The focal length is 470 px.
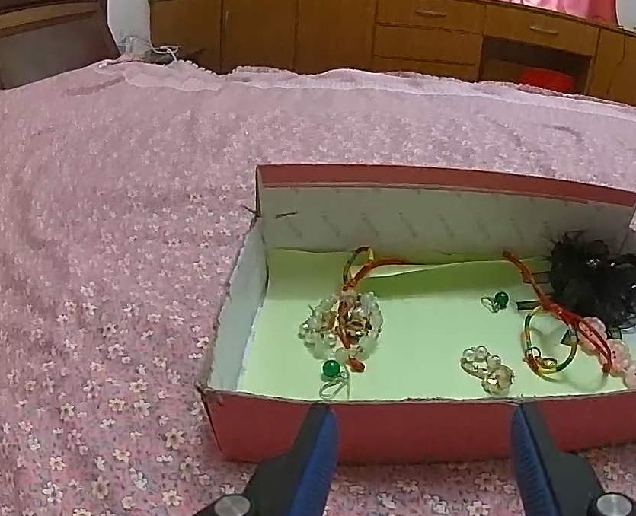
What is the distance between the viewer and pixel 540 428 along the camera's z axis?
0.091 meters

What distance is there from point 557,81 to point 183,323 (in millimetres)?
2377

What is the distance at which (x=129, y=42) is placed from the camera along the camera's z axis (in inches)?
66.76

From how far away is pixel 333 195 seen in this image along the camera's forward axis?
0.306 m

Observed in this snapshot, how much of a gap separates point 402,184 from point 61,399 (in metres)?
0.248

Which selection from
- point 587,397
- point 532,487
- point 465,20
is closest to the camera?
point 532,487

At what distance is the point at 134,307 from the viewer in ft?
0.960

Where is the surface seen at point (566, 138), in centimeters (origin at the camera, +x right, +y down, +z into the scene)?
(31.7, -16.5, 53.9)

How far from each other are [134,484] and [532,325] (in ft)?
0.833

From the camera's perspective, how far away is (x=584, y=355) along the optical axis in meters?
0.251

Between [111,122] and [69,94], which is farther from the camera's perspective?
[69,94]

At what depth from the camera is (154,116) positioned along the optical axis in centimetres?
65.2

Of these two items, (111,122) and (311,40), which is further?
(311,40)

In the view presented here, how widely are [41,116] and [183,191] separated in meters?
0.433

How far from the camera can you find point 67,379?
0.243 meters

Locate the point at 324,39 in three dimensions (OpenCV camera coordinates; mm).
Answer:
(-10, -1037, 2069)

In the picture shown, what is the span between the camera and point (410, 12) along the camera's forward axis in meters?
1.966

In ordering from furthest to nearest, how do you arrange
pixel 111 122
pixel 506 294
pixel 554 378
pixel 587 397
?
pixel 111 122
pixel 506 294
pixel 554 378
pixel 587 397

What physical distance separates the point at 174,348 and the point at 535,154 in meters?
0.442

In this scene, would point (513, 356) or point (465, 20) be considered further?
point (465, 20)

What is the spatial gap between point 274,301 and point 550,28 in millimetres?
2261

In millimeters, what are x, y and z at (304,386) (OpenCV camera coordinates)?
(-9, 68, 244)

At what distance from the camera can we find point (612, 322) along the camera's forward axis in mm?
249
